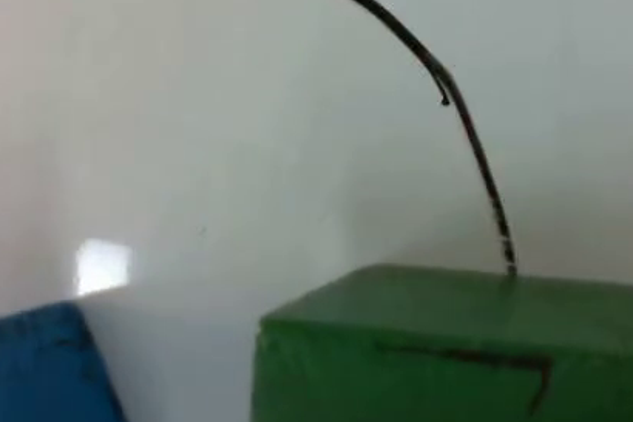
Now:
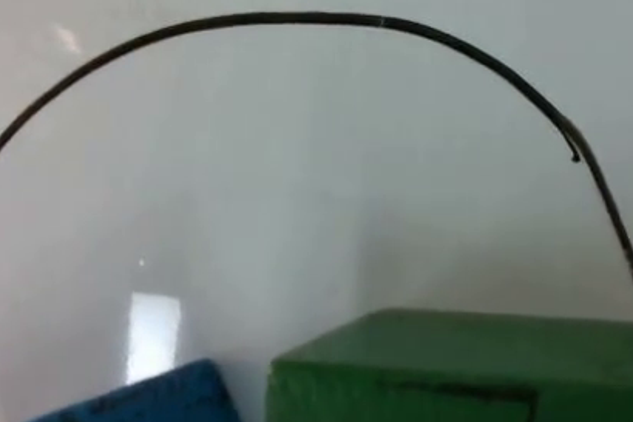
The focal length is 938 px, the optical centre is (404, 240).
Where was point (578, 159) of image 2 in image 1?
[447, 103]
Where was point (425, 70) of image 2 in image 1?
[294, 4]
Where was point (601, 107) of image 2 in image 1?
[473, 48]
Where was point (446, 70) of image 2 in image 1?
[317, 4]
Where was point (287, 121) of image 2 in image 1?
[150, 54]
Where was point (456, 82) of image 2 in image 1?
[326, 18]
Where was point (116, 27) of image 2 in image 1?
out of view
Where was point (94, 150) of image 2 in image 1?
out of view
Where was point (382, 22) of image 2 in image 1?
out of view
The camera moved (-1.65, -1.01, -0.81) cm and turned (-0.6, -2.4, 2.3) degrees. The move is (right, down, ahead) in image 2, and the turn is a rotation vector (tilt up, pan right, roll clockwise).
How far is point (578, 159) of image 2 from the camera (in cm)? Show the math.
Same point in image 1: (447, 103)
Lens distortion: small
Without the rotation = (447, 103) rotated by (0.6, 2.4, -2.3) degrees = (481, 90)
Parallax in x = 481 − 578 = -97 px
Pixels from centre = 481 − 404 = 77 px
Depth = (focal length × move right − pixels from centre × move ahead) / parallax = (938 × (-1.65) − 77 × (-0.81)) / (-97) = (-1547.7 − (-62.37)) / (-97) = -1485.33 / (-97) = 15.3 cm
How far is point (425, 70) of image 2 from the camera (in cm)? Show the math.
Same point in image 1: (294, 4)
Lens distortion: small
Without the rotation = (294, 4) rotated by (0.6, 2.4, -2.3) degrees = (324, -2)
Parallax in x = 324 − 425 = -101 px
Pixels from centre = 324 − 404 = -80 px
Depth = (focal length × move right − pixels from centre × move ahead) / parallax = (938 × (-1.65) − (-80) × (-0.81)) / (-101) = (-1547.7 − 64.8) / (-101) = -1612.5 / (-101) = 16.0 cm
